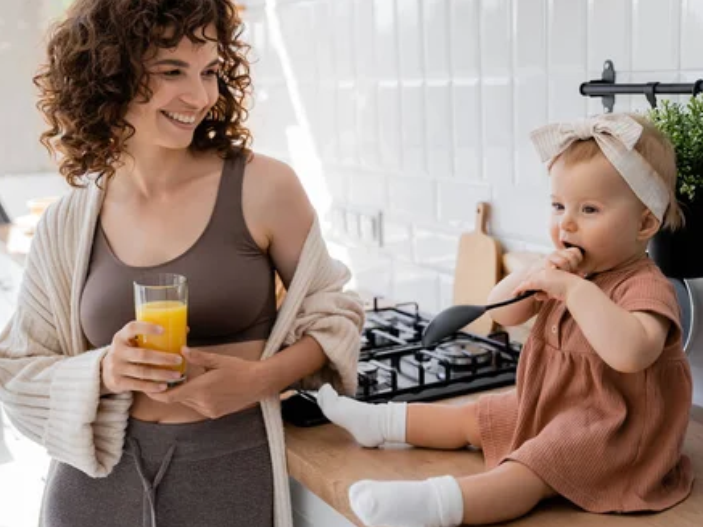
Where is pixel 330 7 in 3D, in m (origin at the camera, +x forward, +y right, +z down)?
(2.43, -0.05, -0.67)

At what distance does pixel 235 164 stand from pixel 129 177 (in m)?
0.18

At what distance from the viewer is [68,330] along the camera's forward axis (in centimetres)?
148

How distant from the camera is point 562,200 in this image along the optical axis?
123 cm

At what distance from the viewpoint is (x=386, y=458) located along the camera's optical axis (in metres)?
1.34

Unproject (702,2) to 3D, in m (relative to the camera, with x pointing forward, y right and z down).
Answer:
(1.41, 0.53, -0.39)

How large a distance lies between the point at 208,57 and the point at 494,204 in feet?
2.49

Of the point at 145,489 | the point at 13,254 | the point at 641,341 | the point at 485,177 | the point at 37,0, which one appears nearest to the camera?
the point at 641,341

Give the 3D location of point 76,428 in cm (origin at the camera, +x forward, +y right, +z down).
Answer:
(138, -40, 24)

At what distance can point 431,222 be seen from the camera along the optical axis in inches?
84.2

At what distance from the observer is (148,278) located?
1.40m

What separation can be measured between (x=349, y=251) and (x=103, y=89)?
1.22m

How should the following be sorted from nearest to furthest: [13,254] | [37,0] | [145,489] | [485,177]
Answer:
[145,489] < [485,177] < [13,254] < [37,0]

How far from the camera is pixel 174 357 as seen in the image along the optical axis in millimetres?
1305

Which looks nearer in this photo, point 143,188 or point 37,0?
point 143,188

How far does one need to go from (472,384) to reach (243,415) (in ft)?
1.31

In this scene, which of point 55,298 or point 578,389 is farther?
point 55,298

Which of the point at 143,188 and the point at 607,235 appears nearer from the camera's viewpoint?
the point at 607,235

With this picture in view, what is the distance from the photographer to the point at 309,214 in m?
1.47

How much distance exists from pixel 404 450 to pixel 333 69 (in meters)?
1.36

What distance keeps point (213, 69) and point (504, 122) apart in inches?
26.3

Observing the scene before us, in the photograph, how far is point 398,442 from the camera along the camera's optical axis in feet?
4.51

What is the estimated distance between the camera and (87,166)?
57.8 inches
